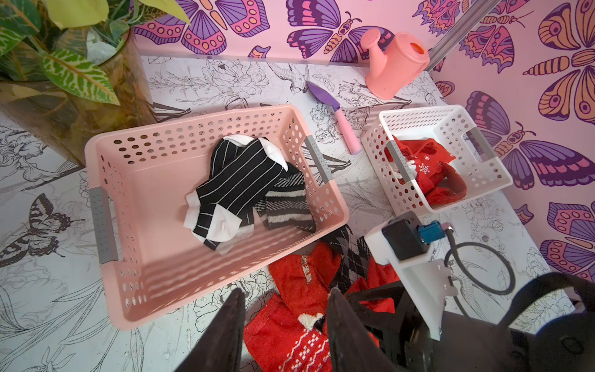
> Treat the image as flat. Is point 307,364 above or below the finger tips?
below
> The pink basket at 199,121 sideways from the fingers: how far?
5.1 inches left
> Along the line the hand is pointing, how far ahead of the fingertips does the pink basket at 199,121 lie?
9.8 inches
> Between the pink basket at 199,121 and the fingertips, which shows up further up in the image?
the pink basket at 199,121
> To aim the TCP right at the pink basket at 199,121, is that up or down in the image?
up
